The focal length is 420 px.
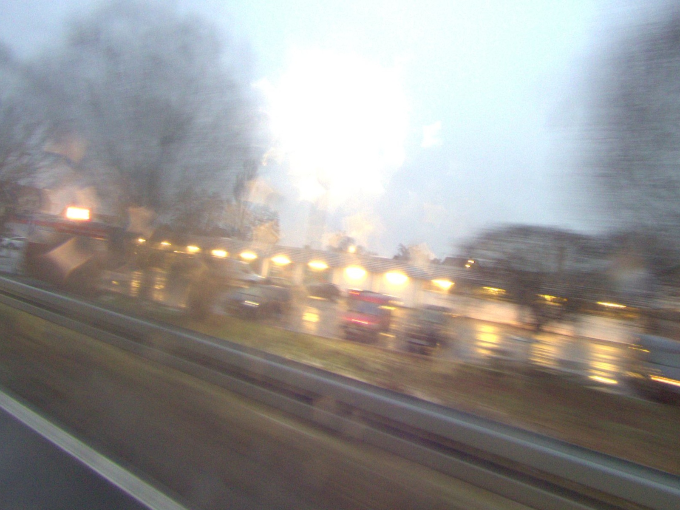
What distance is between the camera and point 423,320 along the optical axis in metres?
15.4

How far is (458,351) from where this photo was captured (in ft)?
55.0

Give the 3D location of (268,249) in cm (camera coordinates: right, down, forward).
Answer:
(-866, -66, 5204)

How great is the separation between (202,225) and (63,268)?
536 inches

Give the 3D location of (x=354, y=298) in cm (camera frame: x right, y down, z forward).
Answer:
(61, 169, 1664)

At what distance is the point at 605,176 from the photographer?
4.36m

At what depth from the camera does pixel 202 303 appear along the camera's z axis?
17914 mm

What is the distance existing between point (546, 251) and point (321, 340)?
858 cm

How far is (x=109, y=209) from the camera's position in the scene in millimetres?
8976

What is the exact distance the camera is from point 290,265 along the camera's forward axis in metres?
51.2

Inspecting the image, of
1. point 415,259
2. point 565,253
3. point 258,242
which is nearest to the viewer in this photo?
point 565,253

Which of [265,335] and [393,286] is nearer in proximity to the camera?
[265,335]

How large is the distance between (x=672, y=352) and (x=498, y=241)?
34.9 feet

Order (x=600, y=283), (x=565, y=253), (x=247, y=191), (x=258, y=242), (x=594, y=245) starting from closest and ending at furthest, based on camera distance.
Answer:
1. (x=594, y=245)
2. (x=247, y=191)
3. (x=565, y=253)
4. (x=600, y=283)
5. (x=258, y=242)

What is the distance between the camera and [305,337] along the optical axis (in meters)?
15.8

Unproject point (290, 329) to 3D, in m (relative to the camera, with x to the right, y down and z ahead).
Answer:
(-1.99, 2.92, 17.13)

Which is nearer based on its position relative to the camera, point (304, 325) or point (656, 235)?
point (656, 235)

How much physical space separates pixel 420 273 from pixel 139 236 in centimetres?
3573

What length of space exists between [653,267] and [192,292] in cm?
1649

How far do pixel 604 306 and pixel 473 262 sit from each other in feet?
15.8

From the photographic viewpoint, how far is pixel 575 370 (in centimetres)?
1551

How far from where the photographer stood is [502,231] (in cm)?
1394

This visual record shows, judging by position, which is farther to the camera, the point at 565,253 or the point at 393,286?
the point at 393,286
